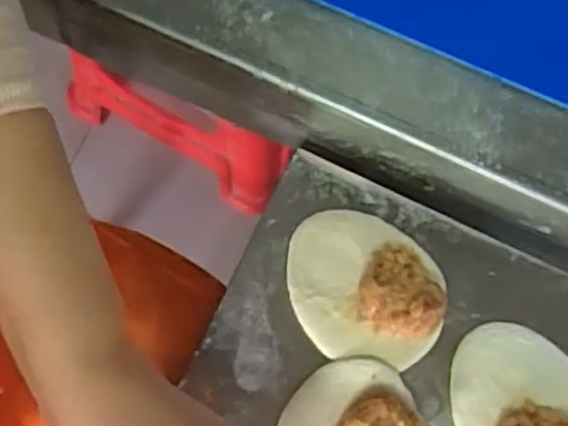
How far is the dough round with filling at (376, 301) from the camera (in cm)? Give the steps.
Edge pixels: (349, 209), (349, 357)
Real span ≈ 8.5 cm
Apparent span = 357 − 209 = 148 px
Focal length ≈ 730 px
Distance = focal length × real span / apparent span = 730 × 8.5 / 148 = 41.9 cm
